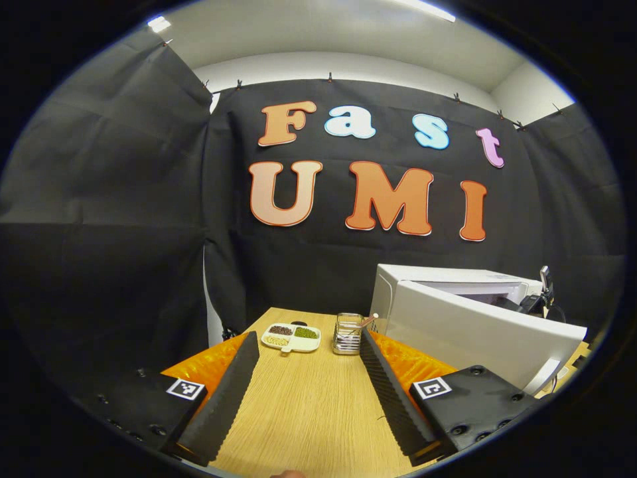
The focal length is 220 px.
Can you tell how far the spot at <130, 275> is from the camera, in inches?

Approximately 17.6 inches.

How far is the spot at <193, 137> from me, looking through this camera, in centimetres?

Approximately 72.0 centimetres.

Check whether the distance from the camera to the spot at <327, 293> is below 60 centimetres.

Nope.

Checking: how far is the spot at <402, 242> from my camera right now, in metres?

Approximately 0.805 metres.

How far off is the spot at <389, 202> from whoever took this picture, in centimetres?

Approximately 80.5 centimetres.

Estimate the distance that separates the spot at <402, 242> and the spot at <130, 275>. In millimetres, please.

Approximately 980 millimetres.

